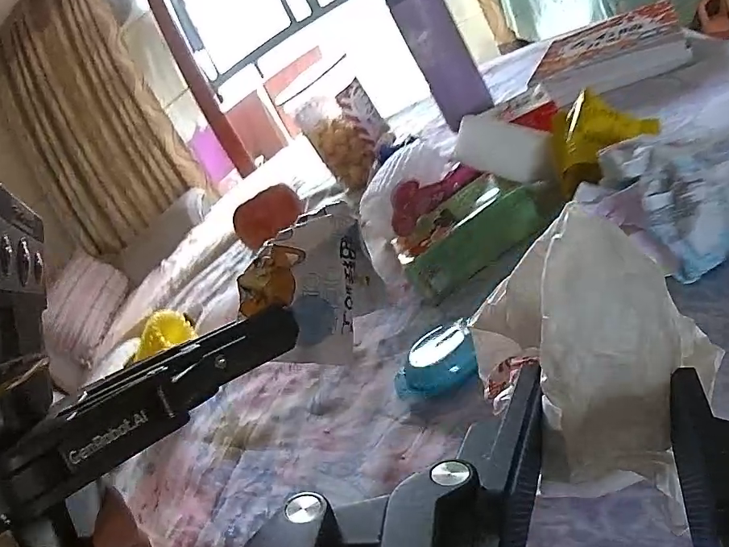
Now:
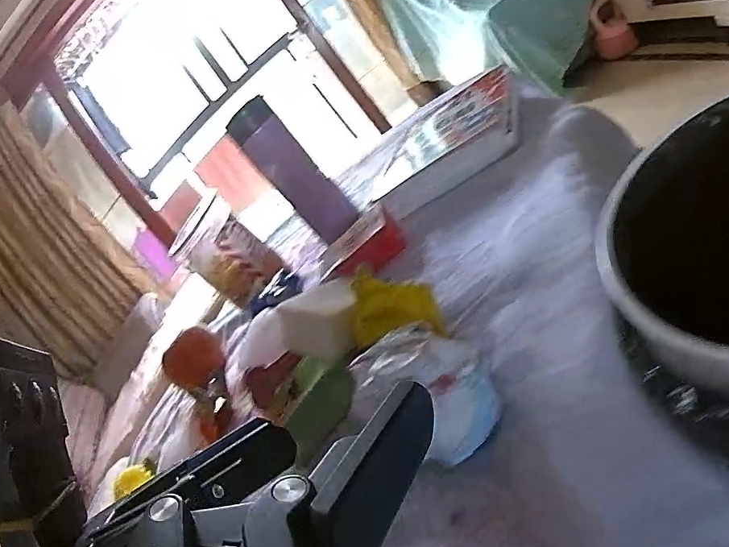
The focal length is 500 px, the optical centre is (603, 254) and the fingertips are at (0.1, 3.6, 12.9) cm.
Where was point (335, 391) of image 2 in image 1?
[510, 218]
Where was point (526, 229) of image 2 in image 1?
out of view
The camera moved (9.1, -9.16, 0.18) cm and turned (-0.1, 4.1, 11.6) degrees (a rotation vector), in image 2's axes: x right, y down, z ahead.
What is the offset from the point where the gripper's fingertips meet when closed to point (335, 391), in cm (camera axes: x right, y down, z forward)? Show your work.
Match in image 1: (510, 218)
Lens distortion: too large to triangulate
Estimated depth ≈ 26.7 cm
Right of the camera ≈ -16.5 cm
Down from the camera ≈ 8.5 cm
Offset = (right, down, depth) - fingertips = (-16.5, 8.5, 26.7) - (0.1, 3.6, 12.9) = (-16.6, 4.9, 13.8) cm
Between the fingers? no
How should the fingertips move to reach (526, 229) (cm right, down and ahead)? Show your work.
Match in image 1: out of view, so can't triangulate
Estimated depth ≈ 31.1 cm
Right of the camera = (x - centre x) × depth / focal length = (526 - 603) × 31.1 / 500 = -4.8 cm
Down from the camera = (y - centre y) × depth / focal length = (229 - 254) × 31.1 / 500 = -1.6 cm
Offset = (right, down, depth) - fingertips = (-4.8, -1.6, 31.1) - (0.1, 3.6, 12.9) = (-4.9, -5.2, 18.2) cm
Between the fingers? no
